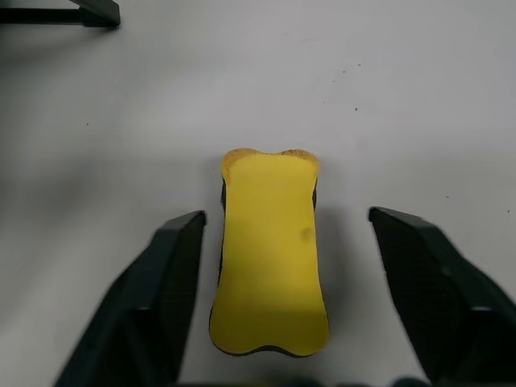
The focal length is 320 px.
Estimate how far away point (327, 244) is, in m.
0.117
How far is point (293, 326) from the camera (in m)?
0.089
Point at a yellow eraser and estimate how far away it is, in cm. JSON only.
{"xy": [268, 305], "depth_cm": 9.1}
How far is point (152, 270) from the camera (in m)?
0.067
